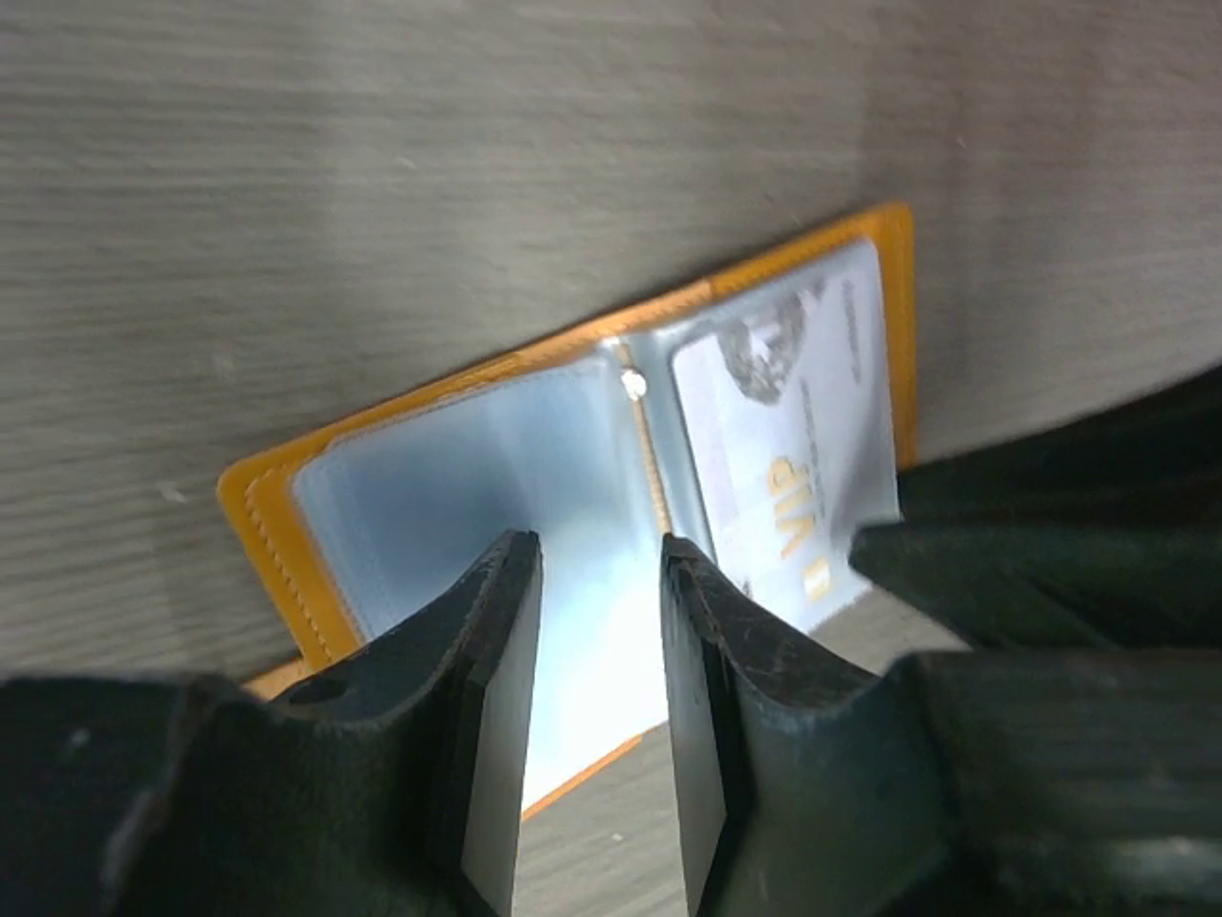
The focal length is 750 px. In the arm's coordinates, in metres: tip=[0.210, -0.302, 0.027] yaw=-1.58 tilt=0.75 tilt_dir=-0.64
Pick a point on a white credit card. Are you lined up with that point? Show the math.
White credit card: at (783, 381)
Going straight down, the gripper lands at: (570, 535)
Error right in the image: about 0.050 m
Error up in the image: about 0.029 m
Image right, in the arm's axes = (cos(yaw), sin(yaw)) = (cos(-1.58), sin(-1.58)) = (-0.009, -1.000)
Image up, in the arm's axes = (-sin(yaw), cos(yaw)) = (1.000, -0.009)
Move = error right * image right + error up * image up = 0.050 * (-0.009, -1.000) + 0.029 * (1.000, -0.009) = (0.029, -0.050) m
New position = tip + move = (0.210, -0.302) + (0.029, -0.050) = (0.239, -0.352) m
Length of the move = sqrt(0.029^2 + (-0.050)^2) = 0.058 m
Lined up (within 0.02 m)? 0.058 >= 0.02, so no
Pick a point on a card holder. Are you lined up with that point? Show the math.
Card holder: at (579, 438)
Going straight down, the gripper lands at: (570, 535)
Error right in the image: about 0.002 m
Error up in the image: about 0.021 m
Image right, in the arm's axes = (cos(yaw), sin(yaw)) = (cos(-1.58), sin(-1.58)) = (-0.009, -1.000)
Image up, in the arm's axes = (-sin(yaw), cos(yaw)) = (1.000, -0.009)
Move = error right * image right + error up * image up = 0.002 * (-0.009, -1.000) + 0.021 * (1.000, -0.009) = (0.021, -0.002) m
New position = tip + move = (0.210, -0.302) + (0.021, -0.002) = (0.231, -0.304) m
Length of the move = sqrt(0.021^2 + (-0.002)^2) = 0.021 m
Lined up (within 0.02 m)? 0.021 >= 0.02, so no
